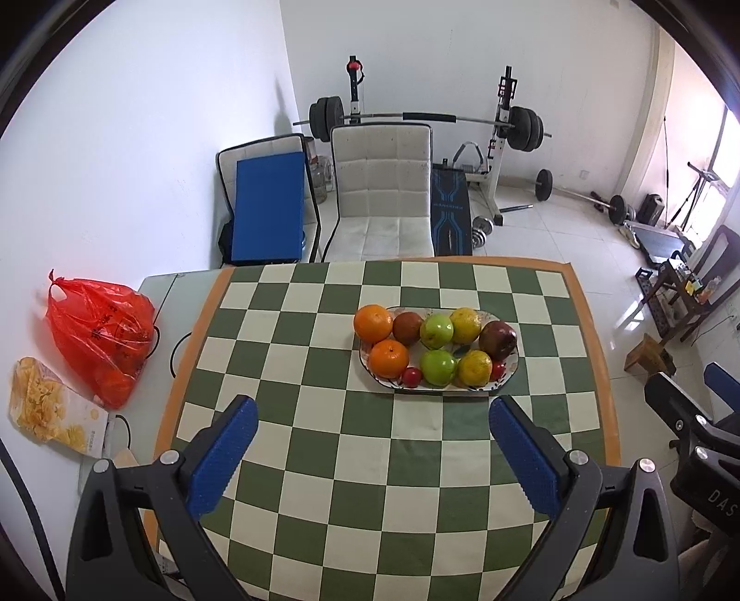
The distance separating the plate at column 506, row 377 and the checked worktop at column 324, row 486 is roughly 0.34 m.
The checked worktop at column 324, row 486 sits 0.37 m from the camera.
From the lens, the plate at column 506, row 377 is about 0.43 m away.
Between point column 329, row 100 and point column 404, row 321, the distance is 1.65 m.
